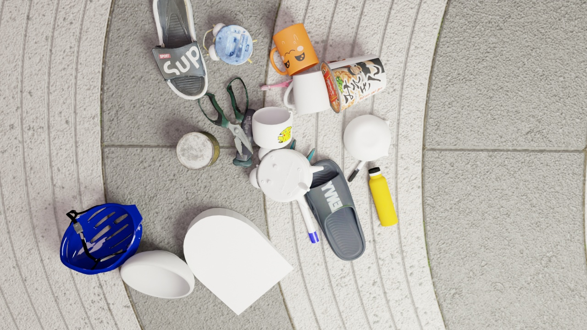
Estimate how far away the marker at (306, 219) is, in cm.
105.5
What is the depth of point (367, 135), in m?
0.982
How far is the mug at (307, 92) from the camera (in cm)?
99.1
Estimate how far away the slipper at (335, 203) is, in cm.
102.2
